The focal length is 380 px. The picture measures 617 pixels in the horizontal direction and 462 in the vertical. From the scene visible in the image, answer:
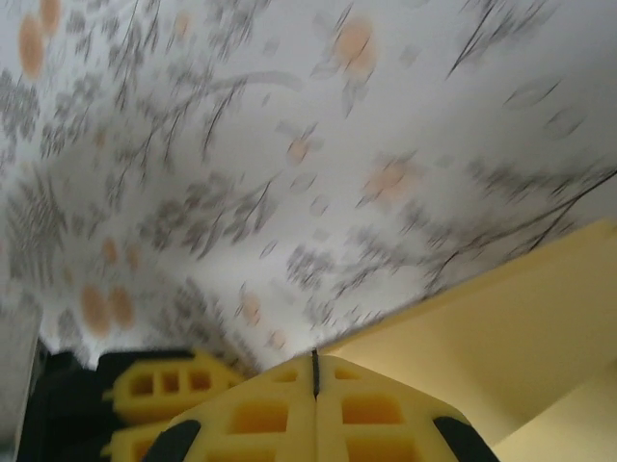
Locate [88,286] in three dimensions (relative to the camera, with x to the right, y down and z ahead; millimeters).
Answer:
(-161, 40, 269)

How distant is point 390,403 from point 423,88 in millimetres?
89

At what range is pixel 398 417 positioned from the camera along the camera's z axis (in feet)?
0.22

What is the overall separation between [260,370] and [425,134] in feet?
0.41

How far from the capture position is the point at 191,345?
0.20 meters

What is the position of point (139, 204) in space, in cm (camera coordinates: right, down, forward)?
(-9.8, -1.5, 21.4)

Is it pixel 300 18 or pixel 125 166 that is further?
pixel 125 166

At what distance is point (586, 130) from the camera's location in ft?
0.30

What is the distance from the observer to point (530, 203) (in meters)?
0.10

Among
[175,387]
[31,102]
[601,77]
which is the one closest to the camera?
[601,77]

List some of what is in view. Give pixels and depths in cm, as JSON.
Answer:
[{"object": "paper", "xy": [520, 327], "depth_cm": 10.2}]

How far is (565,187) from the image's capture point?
9.6cm

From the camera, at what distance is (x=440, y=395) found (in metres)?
0.12

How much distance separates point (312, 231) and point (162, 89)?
11.1 centimetres

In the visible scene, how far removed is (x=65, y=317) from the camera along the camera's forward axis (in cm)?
30.2

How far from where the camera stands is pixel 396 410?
0.07 m

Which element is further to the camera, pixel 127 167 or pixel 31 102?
pixel 31 102

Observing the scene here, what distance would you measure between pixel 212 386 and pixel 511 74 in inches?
6.27
